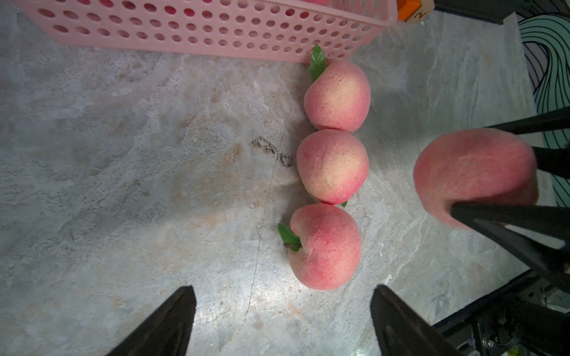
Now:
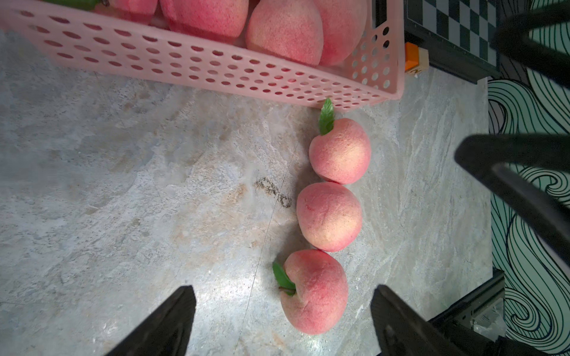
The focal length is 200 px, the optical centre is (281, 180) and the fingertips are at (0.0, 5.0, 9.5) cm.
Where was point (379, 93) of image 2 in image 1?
[368, 21]
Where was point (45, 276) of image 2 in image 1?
[58, 233]
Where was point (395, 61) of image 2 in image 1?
out of view
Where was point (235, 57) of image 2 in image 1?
out of view
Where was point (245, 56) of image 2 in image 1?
out of view
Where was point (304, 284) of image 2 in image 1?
[307, 232]
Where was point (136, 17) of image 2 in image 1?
out of view
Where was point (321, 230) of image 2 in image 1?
[321, 174]
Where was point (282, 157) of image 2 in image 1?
[278, 115]
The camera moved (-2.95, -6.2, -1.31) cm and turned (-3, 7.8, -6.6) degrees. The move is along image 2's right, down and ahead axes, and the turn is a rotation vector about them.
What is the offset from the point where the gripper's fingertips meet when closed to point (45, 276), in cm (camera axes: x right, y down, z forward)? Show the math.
Match in image 1: (58, 233)
Lens distortion: small
Corrected for the turn = (58, 233) rotated by (3, -7.8, 6.6) degrees = (-17, 199)
Disparity in y = 199 − 276 = -77 px
Pixels from centre = 199 − 180 = 19 px
Depth = (focal length × move down − pixels from centre × move ahead) / disparity = (200 × (-6.2) − 19 × (-1.31)) / (-77) = (-1240 − (-24.89)) / (-77) = -1215.11 / (-77) = 15.8 cm
Right of the camera ≈ -18.8 cm
Down from the camera ≈ 7.1 cm
Offset = (right, down, depth) − fingertips = (-18.8, 7.1, 15.8) − (0.0, 5.0, 9.5) = (-18.8, 2.1, 6.3) cm
If I closed now, would that point be between the fingertips? no
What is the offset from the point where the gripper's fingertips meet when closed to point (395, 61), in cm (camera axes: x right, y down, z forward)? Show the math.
Match in image 1: out of view, so can't triangulate
Depth ≈ 22.9 cm
Right of the camera ≈ 13.1 cm
Down from the camera ≈ -12.8 cm
Offset = (right, down, depth) − fingertips = (13.1, -12.8, 22.9) − (0.0, 5.0, 9.5) = (13.1, -17.8, 13.4) cm
If I closed now, would that point be between the fingertips? no
